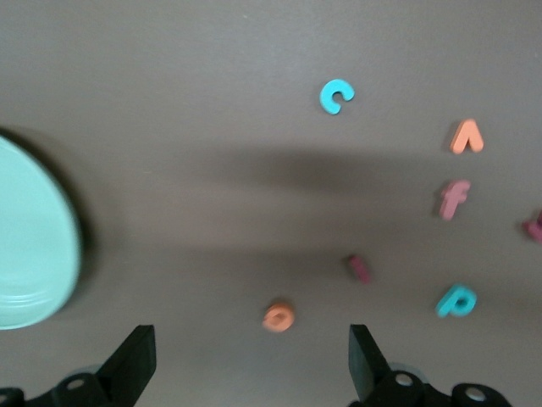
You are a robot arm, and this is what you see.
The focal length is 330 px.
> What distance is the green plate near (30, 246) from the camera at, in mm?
305mm
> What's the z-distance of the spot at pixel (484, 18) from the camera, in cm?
23.4cm
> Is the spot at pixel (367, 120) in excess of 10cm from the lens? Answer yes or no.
yes
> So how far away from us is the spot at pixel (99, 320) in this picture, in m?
0.335m
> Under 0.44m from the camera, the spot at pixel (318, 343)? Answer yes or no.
yes
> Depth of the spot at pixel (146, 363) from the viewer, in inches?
5.5in
